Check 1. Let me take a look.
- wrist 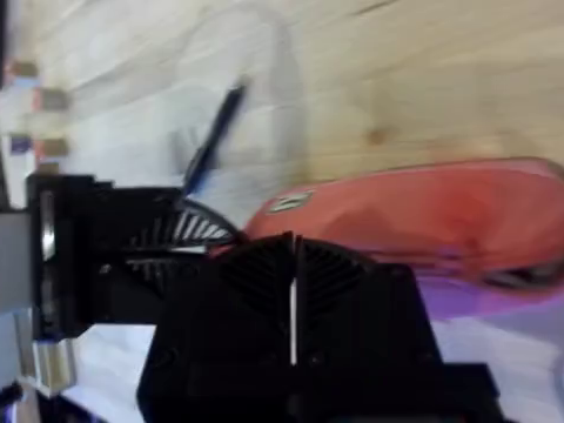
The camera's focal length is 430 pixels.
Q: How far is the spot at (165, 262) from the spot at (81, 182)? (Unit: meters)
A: Somewhere around 0.07 meters.
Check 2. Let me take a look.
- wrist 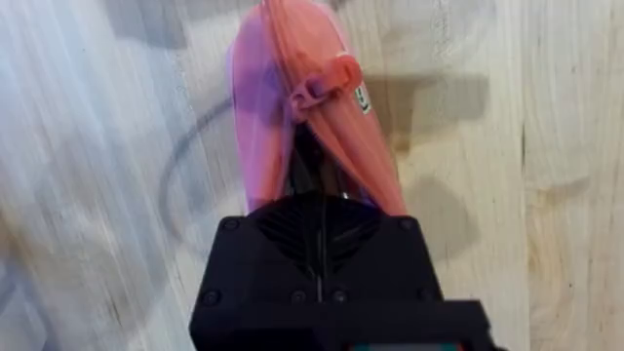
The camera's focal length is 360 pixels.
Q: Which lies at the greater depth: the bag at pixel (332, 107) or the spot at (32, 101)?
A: I'd go with the spot at (32, 101).
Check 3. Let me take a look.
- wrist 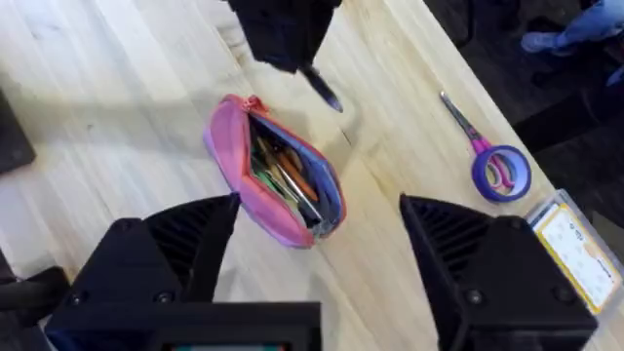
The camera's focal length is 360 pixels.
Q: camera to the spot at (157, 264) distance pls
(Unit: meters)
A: It's about 0.10 meters away.
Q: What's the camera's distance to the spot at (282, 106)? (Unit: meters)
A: 0.55 meters or so.
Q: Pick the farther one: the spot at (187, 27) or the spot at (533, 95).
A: Probably the spot at (533, 95).
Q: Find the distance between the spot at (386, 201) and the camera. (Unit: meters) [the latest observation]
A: The spot at (386, 201) sits about 0.55 meters away.
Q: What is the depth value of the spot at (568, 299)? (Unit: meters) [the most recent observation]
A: Around 0.08 meters.
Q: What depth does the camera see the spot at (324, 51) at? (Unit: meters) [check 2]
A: The depth is 0.16 meters.
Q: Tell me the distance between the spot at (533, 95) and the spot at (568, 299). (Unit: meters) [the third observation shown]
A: Close to 2.31 meters.
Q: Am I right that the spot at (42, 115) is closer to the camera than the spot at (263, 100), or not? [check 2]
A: no
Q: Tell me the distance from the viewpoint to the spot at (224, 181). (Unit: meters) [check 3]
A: It's about 0.49 meters away.
